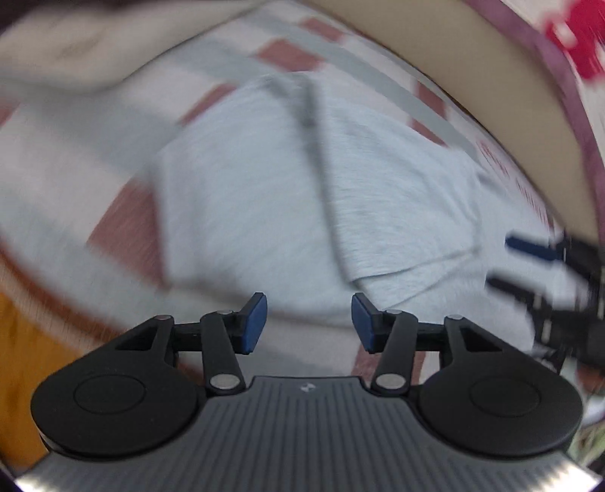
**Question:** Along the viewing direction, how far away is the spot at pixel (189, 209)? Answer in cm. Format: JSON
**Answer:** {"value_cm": 17.9}

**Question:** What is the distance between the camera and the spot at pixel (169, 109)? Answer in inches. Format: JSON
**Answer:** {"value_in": 7.8}

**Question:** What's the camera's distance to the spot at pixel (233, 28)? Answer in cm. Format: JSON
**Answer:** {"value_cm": 26.6}

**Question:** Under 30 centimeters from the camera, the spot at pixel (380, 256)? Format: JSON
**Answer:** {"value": true}

